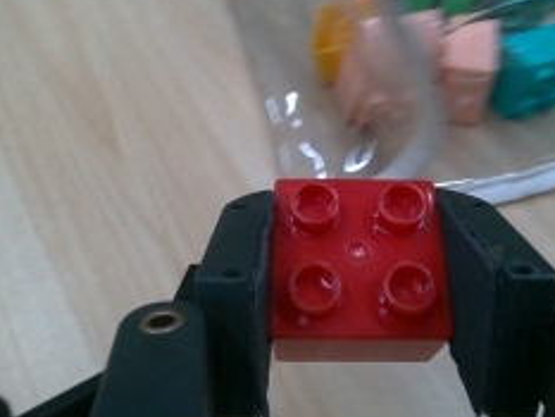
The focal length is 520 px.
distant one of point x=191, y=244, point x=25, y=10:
point x=25, y=10
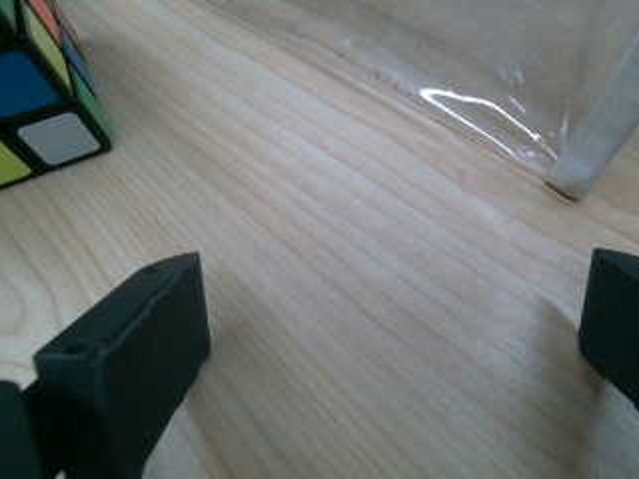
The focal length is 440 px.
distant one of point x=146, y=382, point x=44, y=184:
point x=44, y=184
